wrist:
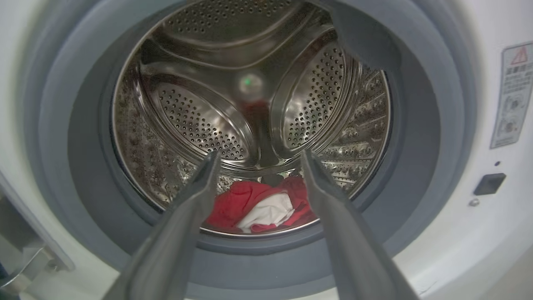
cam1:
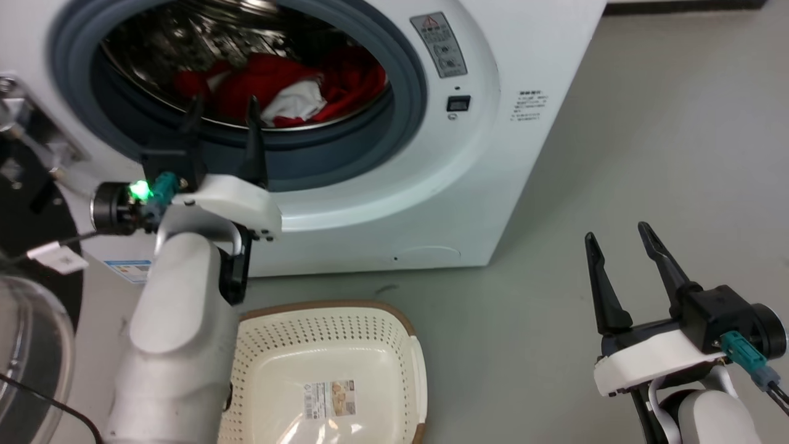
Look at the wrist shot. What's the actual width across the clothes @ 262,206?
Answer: 4.1 centimeters
